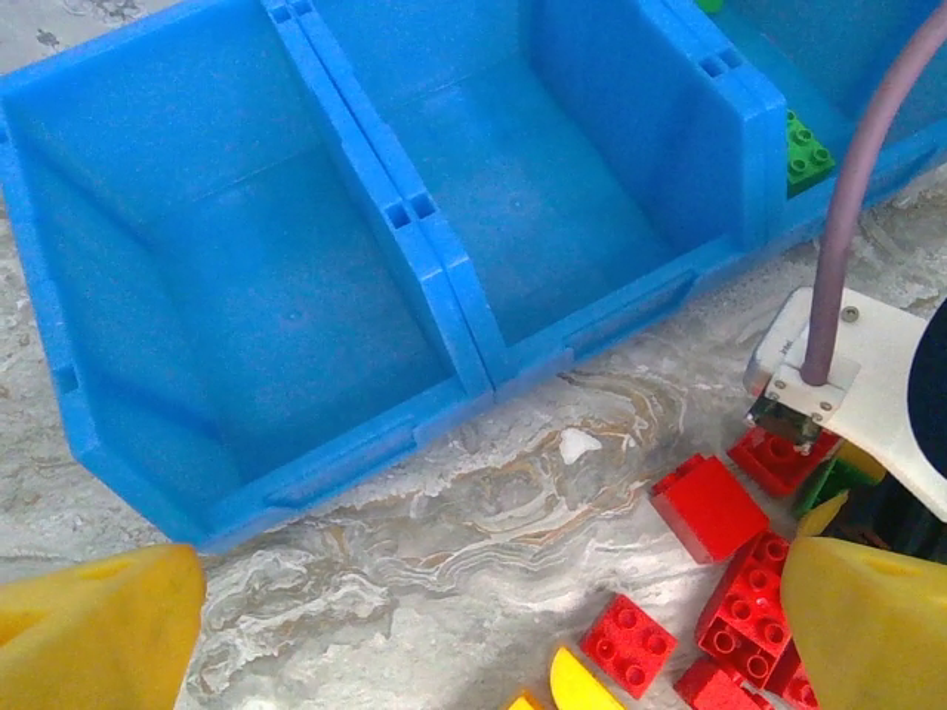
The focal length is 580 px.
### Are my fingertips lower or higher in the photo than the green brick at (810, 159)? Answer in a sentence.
In the photo, the fingertips appear lower than the green brick at (810, 159).

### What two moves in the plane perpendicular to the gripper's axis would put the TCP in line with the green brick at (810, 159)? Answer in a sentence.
Shift 18.9cm right and 3.0cm up.

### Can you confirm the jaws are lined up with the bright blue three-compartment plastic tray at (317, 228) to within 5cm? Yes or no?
No

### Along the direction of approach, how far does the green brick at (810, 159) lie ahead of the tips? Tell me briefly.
Roughly 28.9cm.

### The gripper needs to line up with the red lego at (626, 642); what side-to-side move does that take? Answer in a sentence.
It's 6.3cm right.

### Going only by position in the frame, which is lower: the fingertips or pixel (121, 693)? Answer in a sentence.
In the frame, pixel (121, 693) appears lower than the fingertips.

